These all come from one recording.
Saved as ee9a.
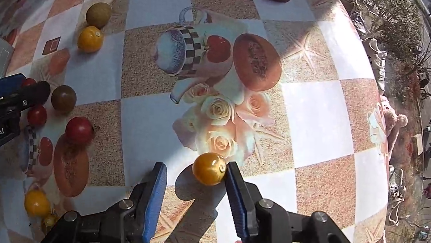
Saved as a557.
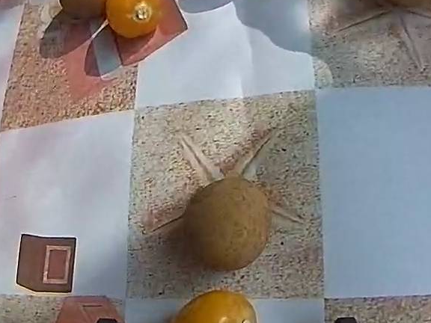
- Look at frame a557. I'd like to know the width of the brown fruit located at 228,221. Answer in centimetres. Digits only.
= 2.4
